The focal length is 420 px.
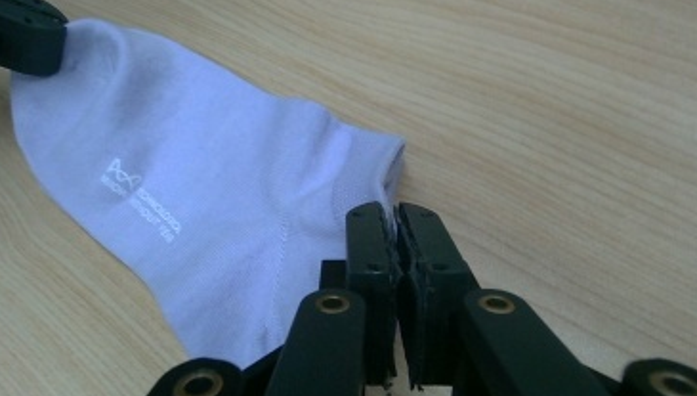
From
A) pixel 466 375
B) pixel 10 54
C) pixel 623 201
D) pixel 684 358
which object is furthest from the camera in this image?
pixel 10 54

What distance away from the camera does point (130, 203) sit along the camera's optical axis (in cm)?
15.1

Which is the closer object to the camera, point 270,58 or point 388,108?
point 388,108

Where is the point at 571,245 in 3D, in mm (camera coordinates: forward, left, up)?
(132, -72, -15)

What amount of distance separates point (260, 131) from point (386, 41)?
7.0cm

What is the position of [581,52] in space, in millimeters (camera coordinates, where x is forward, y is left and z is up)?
(168, -95, 59)

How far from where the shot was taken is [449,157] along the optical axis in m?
0.152

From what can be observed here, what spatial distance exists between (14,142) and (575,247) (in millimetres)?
227

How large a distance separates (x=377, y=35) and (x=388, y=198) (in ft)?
0.309

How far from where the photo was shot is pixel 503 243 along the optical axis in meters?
0.134

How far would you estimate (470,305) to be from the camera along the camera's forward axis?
6.8cm

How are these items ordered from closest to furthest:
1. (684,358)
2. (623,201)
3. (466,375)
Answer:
(466,375)
(684,358)
(623,201)

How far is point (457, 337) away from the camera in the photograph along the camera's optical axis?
0.232 feet

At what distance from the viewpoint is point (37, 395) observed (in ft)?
0.423

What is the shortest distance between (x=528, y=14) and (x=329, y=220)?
0.134 meters

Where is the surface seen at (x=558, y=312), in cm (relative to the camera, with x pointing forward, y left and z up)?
(12.2, -6.3, -3.4)

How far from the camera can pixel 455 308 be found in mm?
72

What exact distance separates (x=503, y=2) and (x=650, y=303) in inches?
5.40

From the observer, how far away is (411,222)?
0.093m

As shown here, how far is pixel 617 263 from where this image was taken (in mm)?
127

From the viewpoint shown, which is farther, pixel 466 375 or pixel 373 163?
pixel 373 163

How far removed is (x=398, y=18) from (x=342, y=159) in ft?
0.291

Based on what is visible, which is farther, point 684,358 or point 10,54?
point 10,54
